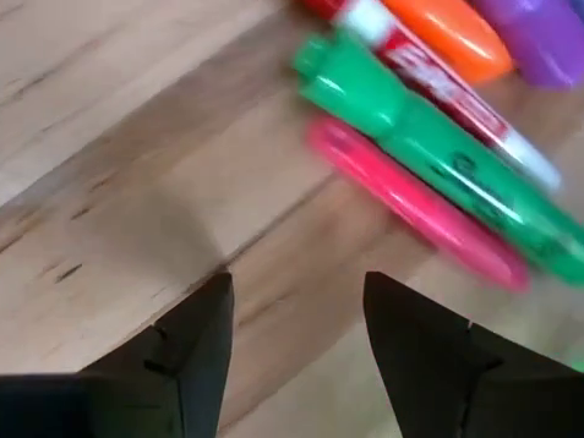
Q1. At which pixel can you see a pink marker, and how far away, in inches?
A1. (418, 209), 4.3 in

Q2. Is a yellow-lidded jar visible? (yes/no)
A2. no

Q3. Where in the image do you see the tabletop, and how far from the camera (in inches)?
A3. (38, 146), 3.5 in

